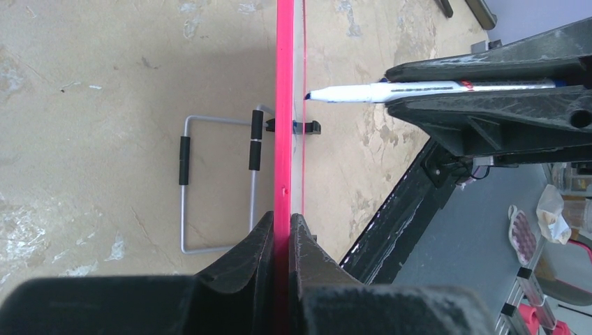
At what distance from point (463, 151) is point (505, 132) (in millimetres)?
25

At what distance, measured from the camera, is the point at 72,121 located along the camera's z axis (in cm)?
27.4

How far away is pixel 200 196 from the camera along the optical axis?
33.9cm

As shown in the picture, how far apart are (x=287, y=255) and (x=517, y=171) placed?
0.860 m

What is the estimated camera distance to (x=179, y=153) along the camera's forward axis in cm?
32.1

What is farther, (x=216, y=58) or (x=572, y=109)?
(x=216, y=58)

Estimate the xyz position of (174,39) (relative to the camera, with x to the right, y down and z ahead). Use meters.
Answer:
(-0.135, -0.139, 0.317)

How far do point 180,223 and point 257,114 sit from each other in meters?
0.153

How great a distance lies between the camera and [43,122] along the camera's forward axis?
26.2 centimetres

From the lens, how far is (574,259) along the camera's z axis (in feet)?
2.845

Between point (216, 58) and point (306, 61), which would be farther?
point (306, 61)

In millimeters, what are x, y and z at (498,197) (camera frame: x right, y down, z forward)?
(470, 66, 708)

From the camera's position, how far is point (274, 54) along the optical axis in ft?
1.251

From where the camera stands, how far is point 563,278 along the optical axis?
0.900m

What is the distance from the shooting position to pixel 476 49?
633 mm

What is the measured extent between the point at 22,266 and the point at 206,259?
0.524 feet

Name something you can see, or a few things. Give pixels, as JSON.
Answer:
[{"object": "new letter", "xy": [299, 97]}]
